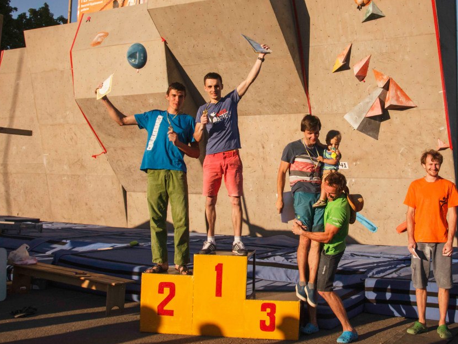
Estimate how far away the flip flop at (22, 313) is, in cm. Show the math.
Endpoints: (10, 314), (37, 309)
Real span ≈ 26.7 cm
Apparent span = √((37 − 10)² + (314 − 309)²) = 27 px
Focal length ≈ 510 px
Depth = focal length × real span ÷ apparent span = 510 × 26.7 ÷ 27 = 504.3 cm
